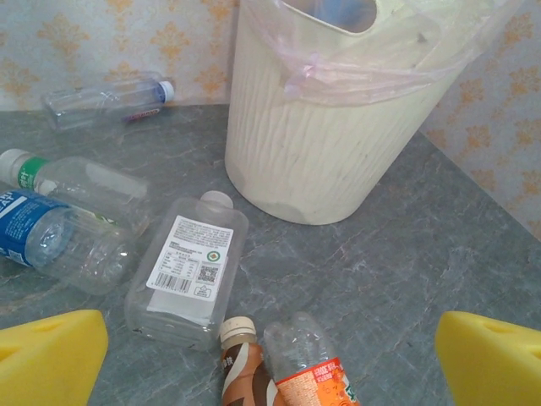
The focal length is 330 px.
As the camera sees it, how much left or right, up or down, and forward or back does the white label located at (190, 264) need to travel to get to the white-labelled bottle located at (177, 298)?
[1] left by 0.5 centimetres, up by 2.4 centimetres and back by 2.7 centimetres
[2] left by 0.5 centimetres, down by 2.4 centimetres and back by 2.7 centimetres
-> [2]
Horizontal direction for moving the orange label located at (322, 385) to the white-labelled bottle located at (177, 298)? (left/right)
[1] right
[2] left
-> [2]
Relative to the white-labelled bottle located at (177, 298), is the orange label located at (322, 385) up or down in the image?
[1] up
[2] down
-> [2]
